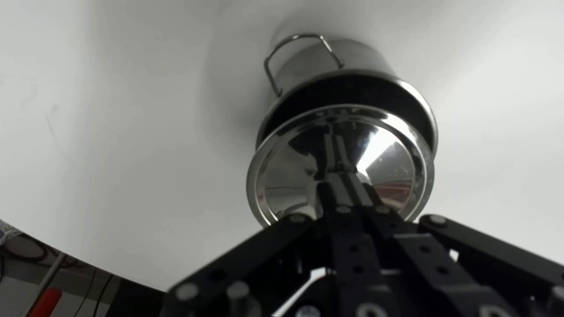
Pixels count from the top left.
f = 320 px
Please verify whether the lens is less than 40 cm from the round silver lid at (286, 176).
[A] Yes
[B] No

A

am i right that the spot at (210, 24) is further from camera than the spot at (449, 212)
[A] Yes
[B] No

B

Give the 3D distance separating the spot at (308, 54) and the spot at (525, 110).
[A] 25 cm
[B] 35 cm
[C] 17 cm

C

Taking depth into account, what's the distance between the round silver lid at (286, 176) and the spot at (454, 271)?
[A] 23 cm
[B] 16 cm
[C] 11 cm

C

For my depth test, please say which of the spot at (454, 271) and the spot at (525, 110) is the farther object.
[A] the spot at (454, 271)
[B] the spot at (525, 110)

B

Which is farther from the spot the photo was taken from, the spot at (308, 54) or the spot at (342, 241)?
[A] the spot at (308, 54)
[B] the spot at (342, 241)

A

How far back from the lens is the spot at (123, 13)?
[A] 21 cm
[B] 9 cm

A

